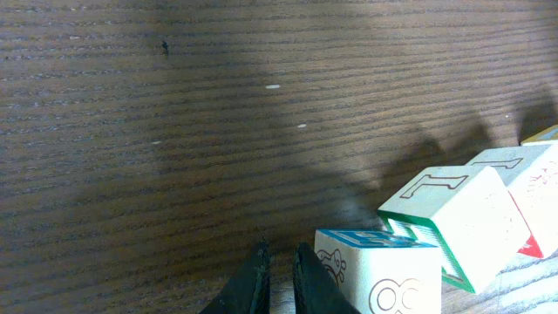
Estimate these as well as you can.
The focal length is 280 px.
In camera coordinates, the point at (347, 220) has a depth of 0.108 meters.
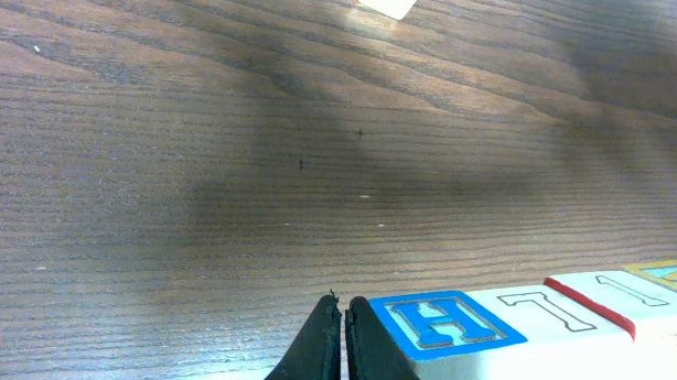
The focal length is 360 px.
In camera coordinates, the point at (557, 354) has a depth of 0.083 meters.
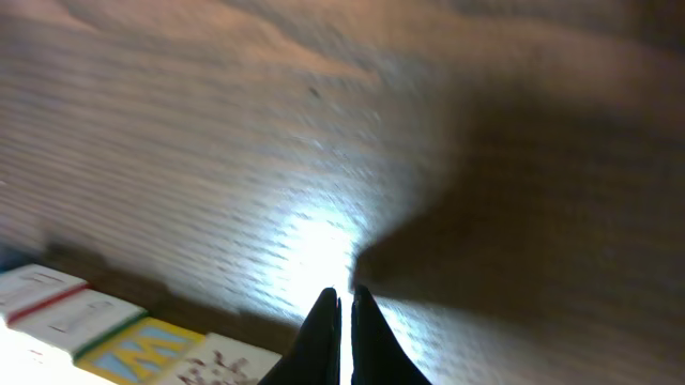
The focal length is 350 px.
In camera coordinates, the point at (321, 92) has a depth of 0.099 meters.
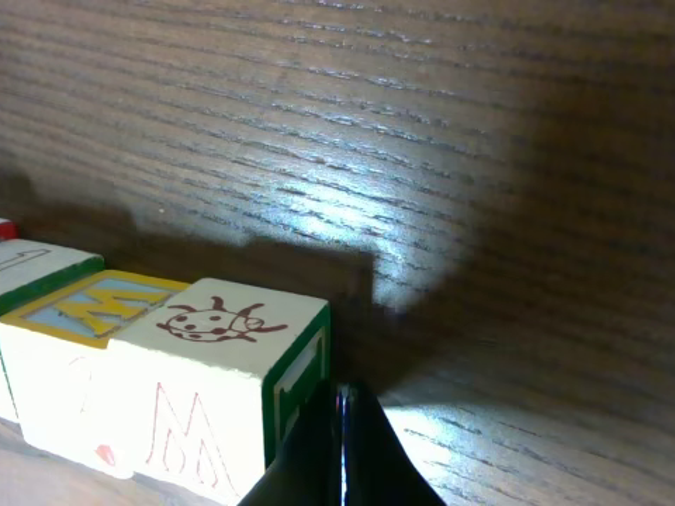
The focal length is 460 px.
In camera coordinates, the point at (498, 437) has a depth of 0.092 meters.
